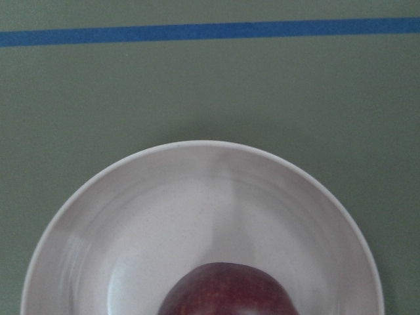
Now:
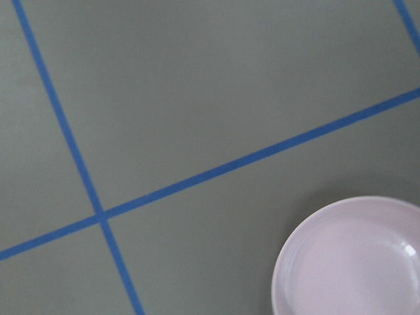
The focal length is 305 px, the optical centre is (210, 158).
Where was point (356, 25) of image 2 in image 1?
out of view
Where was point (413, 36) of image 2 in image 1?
out of view
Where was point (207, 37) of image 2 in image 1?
out of view
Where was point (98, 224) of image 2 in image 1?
out of view
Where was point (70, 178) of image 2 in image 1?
out of view
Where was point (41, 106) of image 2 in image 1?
out of view
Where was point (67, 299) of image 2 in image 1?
out of view
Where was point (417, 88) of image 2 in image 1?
out of view
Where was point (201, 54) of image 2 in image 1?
out of view
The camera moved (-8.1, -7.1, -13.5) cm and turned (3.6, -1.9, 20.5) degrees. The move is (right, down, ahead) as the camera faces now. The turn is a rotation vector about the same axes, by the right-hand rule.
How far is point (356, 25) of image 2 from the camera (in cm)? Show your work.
In image 1: out of view, so can't triangulate
Depth ≈ 33.3 cm
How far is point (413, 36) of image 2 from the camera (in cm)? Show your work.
In image 1: out of view, so can't triangulate
Depth ≈ 32.8 cm
